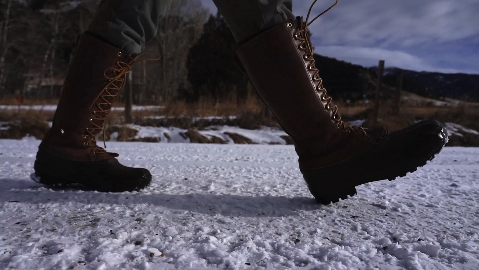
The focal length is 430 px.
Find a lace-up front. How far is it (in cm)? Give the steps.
Position in the image: (108, 101)
Endpoints: (90, 152), (141, 53)
Apparent size = √((141 - 90)² + (152 - 53)²) = 111 px
Physical size ≈ 29.2 cm
Depth = focal length × physical size / apparent size = 430 × 29.2 / 111 = 113.1 cm
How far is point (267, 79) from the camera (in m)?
0.967
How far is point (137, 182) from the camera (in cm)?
112.3
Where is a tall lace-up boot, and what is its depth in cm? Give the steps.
Position in the image: (87, 123)
Endpoints: (81, 185), (95, 38)
Apparent size = √((95 - 81)² + (185 - 38)²) = 148 px
Physical size ≈ 38.1 cm
Depth = focal length × physical size / apparent size = 430 × 38.1 / 148 = 110.7 cm
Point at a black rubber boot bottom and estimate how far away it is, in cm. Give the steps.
Position in the image: (379, 162)
Endpoints: (311, 192), (446, 131)
Apparent size = √((446 - 311)² + (192 - 131)²) = 148 px
Physical size ≈ 33.3 cm
Depth = focal length × physical size / apparent size = 430 × 33.3 / 148 = 96.7 cm
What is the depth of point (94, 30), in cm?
108.1
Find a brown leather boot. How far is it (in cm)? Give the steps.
Position in the image: (323, 122)
Endpoints: (244, 45), (394, 177)
Apparent size = √((394 - 244)² + (177 - 45)²) = 200 px
Physical size ≈ 45.4 cm
Depth = focal length × physical size / apparent size = 430 × 45.4 / 200 = 97.6 cm
